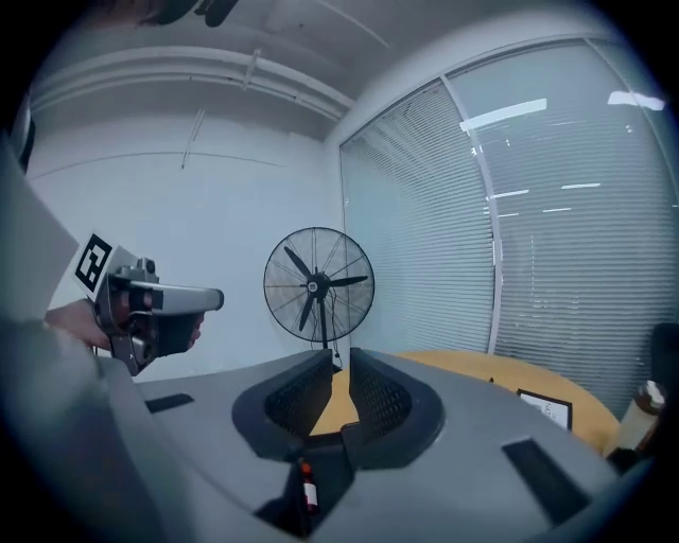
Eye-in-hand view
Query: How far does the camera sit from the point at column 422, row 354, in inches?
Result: 26.7 in.
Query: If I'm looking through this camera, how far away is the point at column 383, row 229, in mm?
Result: 1066 mm.
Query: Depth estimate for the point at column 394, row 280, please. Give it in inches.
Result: 40.4 in.
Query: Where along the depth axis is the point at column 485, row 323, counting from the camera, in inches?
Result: 23.9 in.
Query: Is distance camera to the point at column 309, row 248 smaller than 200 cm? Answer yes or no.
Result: Yes.
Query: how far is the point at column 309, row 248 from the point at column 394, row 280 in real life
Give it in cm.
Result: 60.1 cm.
